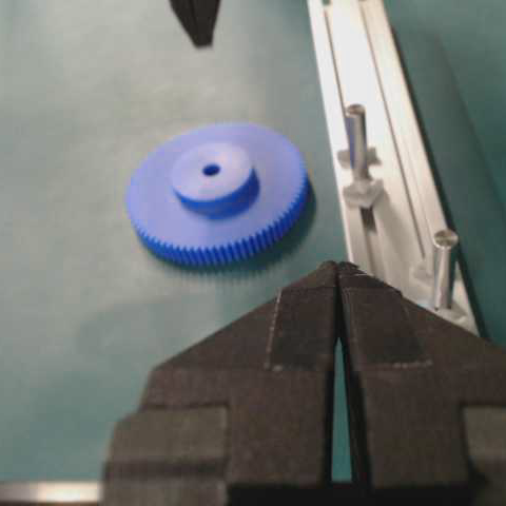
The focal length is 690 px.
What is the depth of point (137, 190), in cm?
47.0
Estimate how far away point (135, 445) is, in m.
0.078
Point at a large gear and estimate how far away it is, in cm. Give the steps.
Location: (219, 192)
Edges: (130, 216), (306, 172)
Size in the image = √((306 − 130)² + (216 − 172)²) = 181 px
Physical size ≈ 12.1 cm
Depth = focal length × physical size / size in the image = 690 × 12.1 / 181 = 46.1 cm
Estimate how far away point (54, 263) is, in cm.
45.4
